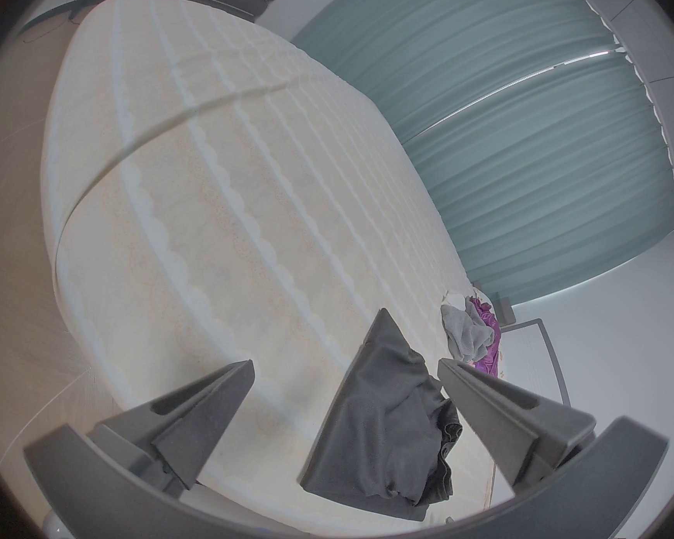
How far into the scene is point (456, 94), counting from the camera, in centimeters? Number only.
99.2
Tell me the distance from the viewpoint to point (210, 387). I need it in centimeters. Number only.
6.3
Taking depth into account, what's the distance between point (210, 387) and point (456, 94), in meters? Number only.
1.826
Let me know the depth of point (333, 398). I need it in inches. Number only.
6.8
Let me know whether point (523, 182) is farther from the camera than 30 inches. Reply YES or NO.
YES.
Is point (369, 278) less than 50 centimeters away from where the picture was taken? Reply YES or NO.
YES.
